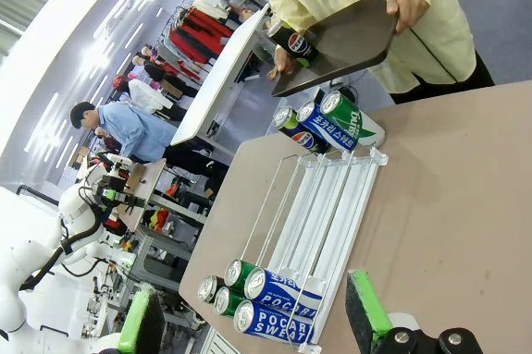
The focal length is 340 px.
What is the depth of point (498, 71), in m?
1.435
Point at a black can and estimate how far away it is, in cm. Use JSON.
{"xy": [302, 48], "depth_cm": 65.5}
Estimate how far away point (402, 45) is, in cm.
66.7
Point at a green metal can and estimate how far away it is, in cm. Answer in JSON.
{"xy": [238, 270], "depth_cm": 57.0}
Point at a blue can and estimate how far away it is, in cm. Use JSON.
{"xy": [254, 319], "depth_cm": 48.4}
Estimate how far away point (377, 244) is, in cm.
53.6
